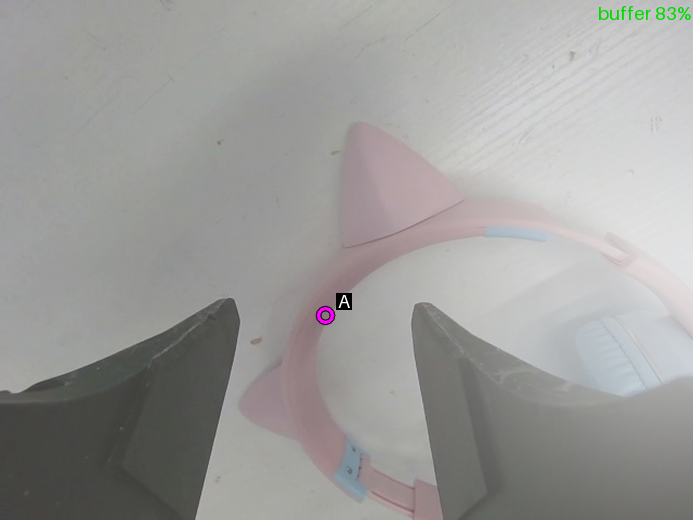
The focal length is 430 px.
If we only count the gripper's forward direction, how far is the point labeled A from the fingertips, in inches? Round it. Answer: 1 inch
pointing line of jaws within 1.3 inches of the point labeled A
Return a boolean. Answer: False
